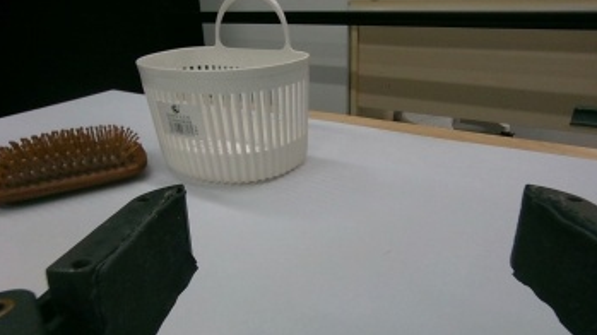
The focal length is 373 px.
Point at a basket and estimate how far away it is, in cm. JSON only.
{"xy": [225, 118], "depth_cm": 29.9}
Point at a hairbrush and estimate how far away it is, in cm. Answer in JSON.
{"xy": [58, 166], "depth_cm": 31.1}
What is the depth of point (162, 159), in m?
0.381
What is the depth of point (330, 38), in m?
1.486
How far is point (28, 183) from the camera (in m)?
0.298
